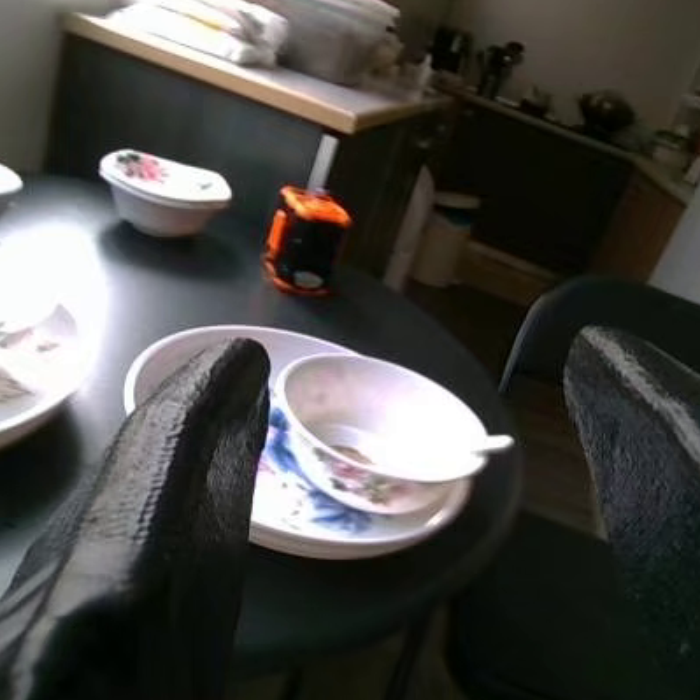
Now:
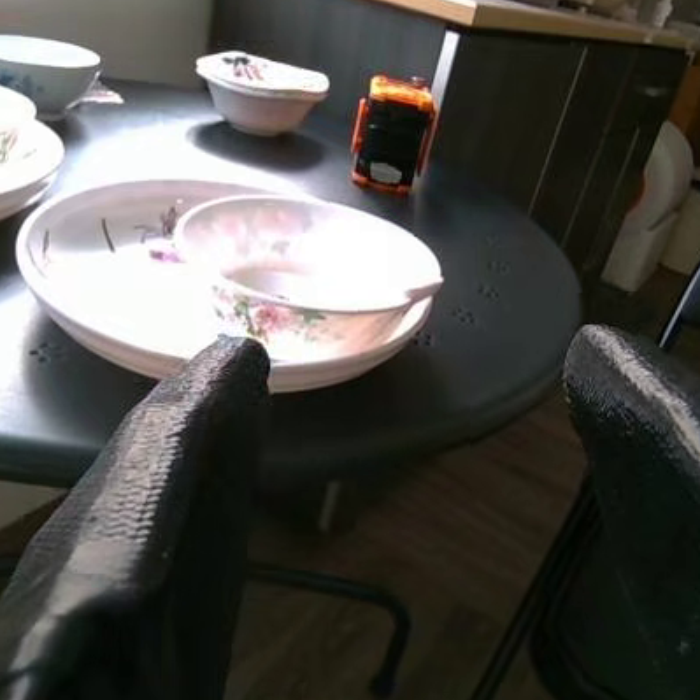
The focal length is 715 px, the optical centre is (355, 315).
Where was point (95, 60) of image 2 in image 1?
[15, 180]
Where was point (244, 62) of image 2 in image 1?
[135, 159]
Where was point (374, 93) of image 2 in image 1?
[299, 210]
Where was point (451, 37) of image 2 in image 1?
[329, 140]
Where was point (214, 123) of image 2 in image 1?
[116, 226]
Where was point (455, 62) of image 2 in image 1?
[333, 163]
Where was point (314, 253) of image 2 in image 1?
[352, 402]
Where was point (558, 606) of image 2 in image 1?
[464, 629]
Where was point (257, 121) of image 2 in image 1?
[167, 227]
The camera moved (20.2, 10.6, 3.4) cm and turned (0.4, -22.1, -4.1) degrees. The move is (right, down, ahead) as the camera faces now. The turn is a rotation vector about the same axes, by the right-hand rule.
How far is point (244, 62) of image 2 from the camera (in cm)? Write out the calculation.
Match in image 1: (135, 159)
Lens distortion: small
With the camera's turn undone = (135, 159) rotated by (-0.4, 22.1, 4.1) degrees = (428, 165)
Parallax in x = 428 - 244 = 184 px
Pixels from centre = 428 - 355 = 73 px
Depth = (focal length * move right - pixels from centre * move ahead) / parallax = (715 * 20.2 - 73 * 3.4) / 184 = (14443 - 248.2) / 184 = 14194.8 / 184 = 77.1 cm
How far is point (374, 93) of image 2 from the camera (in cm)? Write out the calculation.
Match in image 1: (299, 210)
Lens distortion: small
With the camera's turn undone = (299, 210) rotated by (-0.4, 22.1, 4.1) degrees = (590, 217)
Parallax in x = 590 - 374 = 216 px
Pixels from centre = 590 - 355 = 235 px
Depth = (focal length * move right - pixels from centre * move ahead) / parallax = (715 * 20.2 - 235 * 3.4) / 216 = (14443 - 799) / 216 = 13644 / 216 = 63.2 cm
